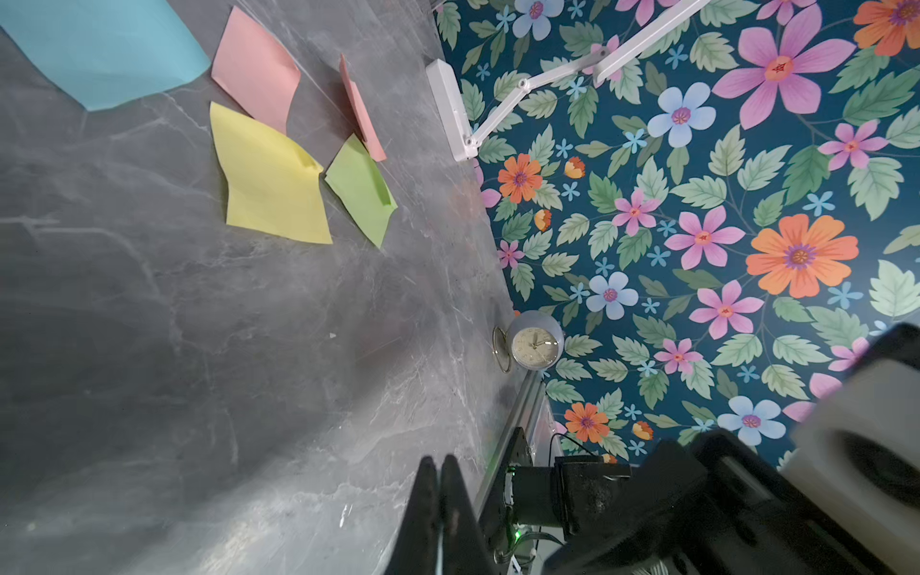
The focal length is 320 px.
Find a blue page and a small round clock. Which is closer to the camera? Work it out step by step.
Blue page: at (116, 51), depth ~ 15.6 cm
Small round clock: at (534, 340), depth ~ 49.7 cm
Comparison: 15.6 < 49.7
Closer: blue page
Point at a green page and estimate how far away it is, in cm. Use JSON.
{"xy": [356, 182], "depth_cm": 29.2}
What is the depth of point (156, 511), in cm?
13.5
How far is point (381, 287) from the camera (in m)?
0.298
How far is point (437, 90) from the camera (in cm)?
50.6
